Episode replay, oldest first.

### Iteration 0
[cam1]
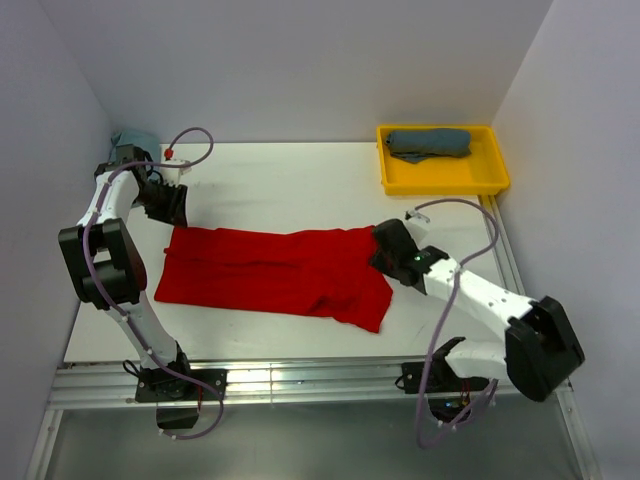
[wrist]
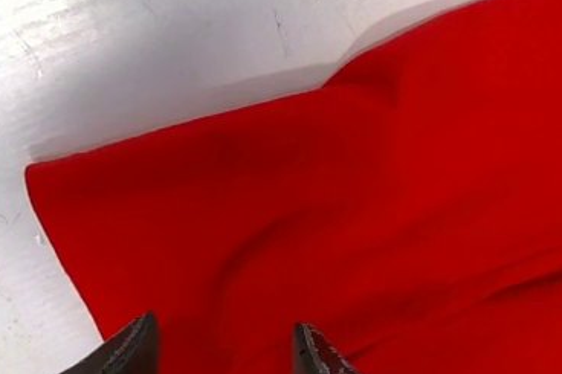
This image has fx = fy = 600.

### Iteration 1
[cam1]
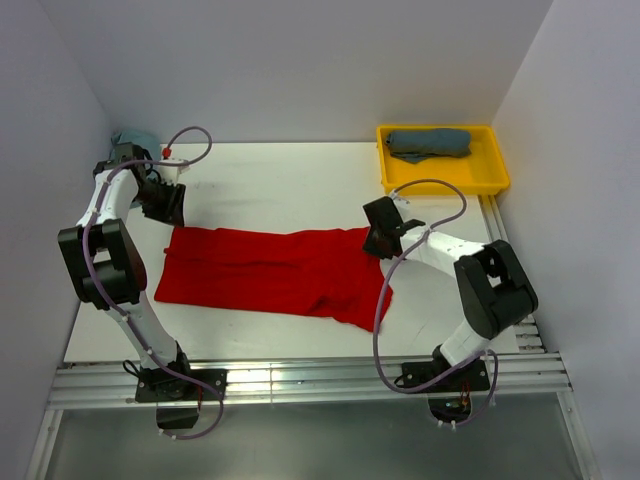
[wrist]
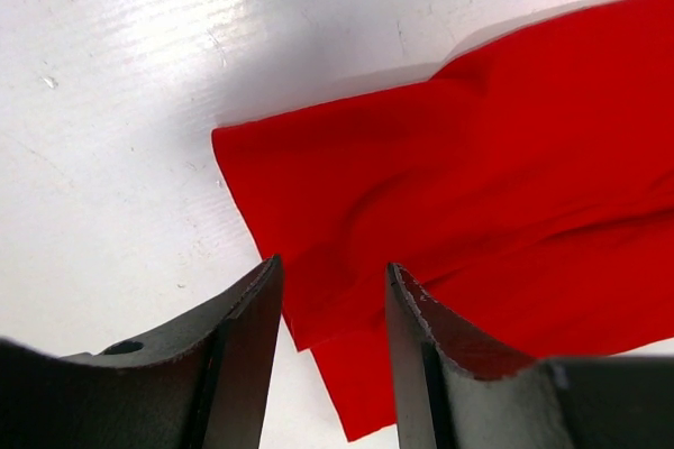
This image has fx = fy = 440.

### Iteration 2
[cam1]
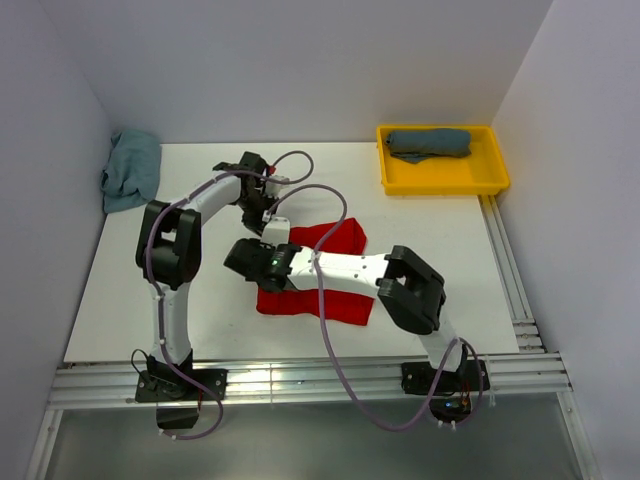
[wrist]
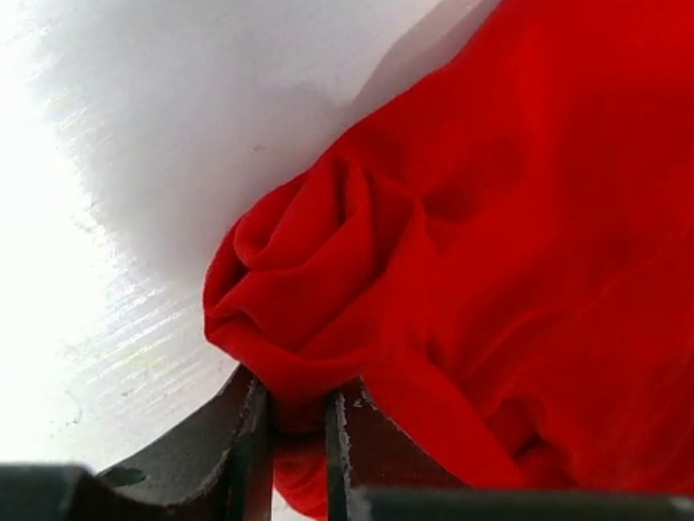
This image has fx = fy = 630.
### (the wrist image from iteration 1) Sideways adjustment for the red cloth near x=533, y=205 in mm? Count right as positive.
+105

